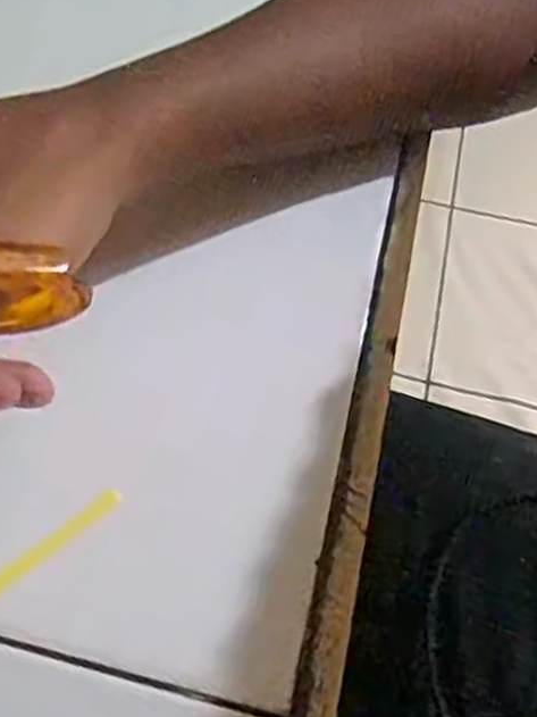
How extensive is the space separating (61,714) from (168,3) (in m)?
0.414

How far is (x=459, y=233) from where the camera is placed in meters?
1.210

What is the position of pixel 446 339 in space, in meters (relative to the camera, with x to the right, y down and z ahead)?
(0.234, -0.030, 1.118)

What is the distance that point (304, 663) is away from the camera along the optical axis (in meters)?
0.239

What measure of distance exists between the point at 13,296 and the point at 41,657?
0.336ft

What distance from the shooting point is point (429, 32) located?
0.312 m

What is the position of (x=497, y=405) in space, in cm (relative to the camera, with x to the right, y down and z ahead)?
(29.2, 5.3, 110.1)

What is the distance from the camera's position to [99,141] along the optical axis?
0.222 m

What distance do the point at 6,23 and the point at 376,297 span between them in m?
0.351

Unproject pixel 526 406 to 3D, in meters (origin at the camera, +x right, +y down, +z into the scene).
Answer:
(0.327, 0.054, 1.099)

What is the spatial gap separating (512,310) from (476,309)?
2.19 inches

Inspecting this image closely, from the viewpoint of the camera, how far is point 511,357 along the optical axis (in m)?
1.128

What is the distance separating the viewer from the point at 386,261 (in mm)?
298

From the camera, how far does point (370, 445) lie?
26.6cm

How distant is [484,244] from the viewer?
1209mm

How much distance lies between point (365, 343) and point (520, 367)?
34.98 inches

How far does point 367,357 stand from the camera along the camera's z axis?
283 mm
